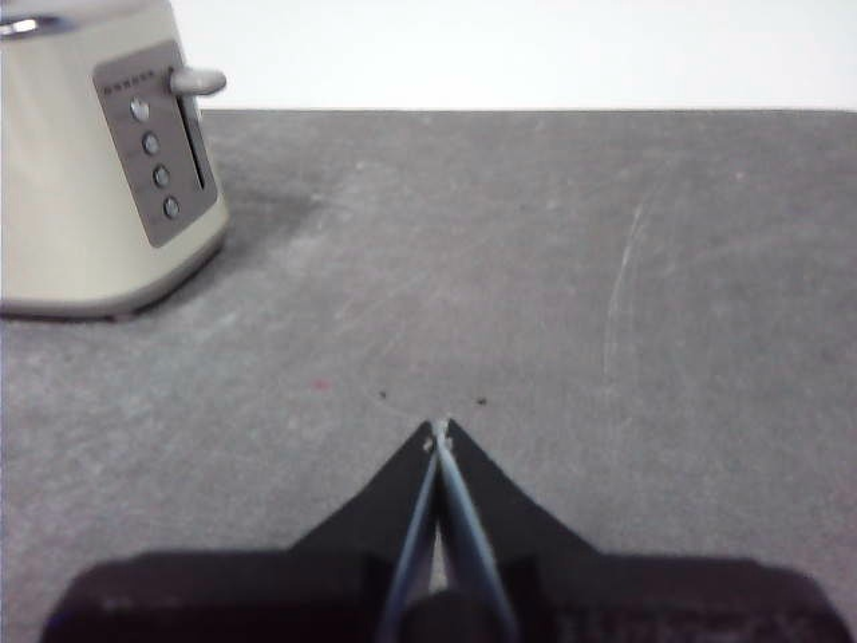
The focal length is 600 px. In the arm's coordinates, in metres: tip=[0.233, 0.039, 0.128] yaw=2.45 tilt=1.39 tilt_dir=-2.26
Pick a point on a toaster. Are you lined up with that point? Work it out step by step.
Toaster: pixel (114, 206)
Spot straight below the gripper: below the picture
Gap right in the picture: about -0.187 m
Gap up in the picture: about 0.241 m
Picture right, in the arm's axes = (cos(yaw), sin(yaw)) = (cos(2.45), sin(2.45)) = (-0.770, 0.638)
Picture up, in the arm's axes = (-sin(yaw), cos(yaw)) = (-0.638, -0.770)
Move = gap right * picture right + gap up * picture up = -0.187 * (-0.770, 0.638) + 0.241 * (-0.638, -0.770) = (-0.010, -0.305) m
Goal = tip + move = (0.233, 0.039) + (-0.010, -0.305) = (0.223, -0.266) m
Length of the move = sqrt((-0.010)^2 + (-0.305)^2) = 0.305 m
Lined up (within 0.02 m)? 0.305 >= 0.02, so no
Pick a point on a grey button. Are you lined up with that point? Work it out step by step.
Grey button: pixel (170, 206)
Spot straight below the gripper: below the picture
Gap right in the picture: about -0.171 m
Gap up in the picture: about 0.275 m
Picture right, in the arm's axes = (cos(yaw), sin(yaw)) = (cos(2.45), sin(2.45)) = (-0.770, 0.638)
Picture up, in the arm's axes = (-sin(yaw), cos(yaw)) = (-0.638, -0.770)
Move = gap right * picture right + gap up * picture up = -0.171 * (-0.770, 0.638) + 0.275 * (-0.638, -0.770) = (-0.044, -0.321) m
Goal = tip + move = (0.233, 0.039) + (-0.044, -0.321) = (0.189, -0.282) m
Length of the move = sqrt((-0.044)^2 + (-0.321)^2) = 0.324 m
Lined up (within 0.02 m)? 0.324 >= 0.02, so no
